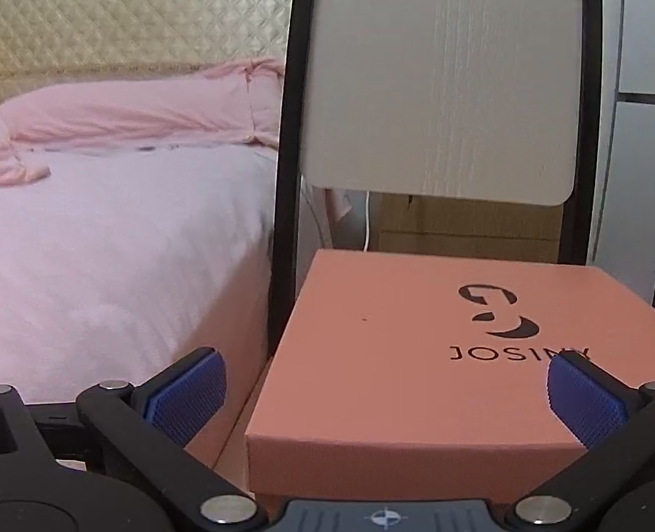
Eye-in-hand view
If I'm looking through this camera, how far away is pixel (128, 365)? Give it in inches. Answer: 10.4
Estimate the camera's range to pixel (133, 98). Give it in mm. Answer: 960
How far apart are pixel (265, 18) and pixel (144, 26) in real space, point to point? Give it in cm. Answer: 32.0
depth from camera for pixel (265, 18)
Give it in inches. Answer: 48.7
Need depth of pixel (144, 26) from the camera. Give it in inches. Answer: 48.3
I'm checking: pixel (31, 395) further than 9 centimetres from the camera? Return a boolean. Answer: True
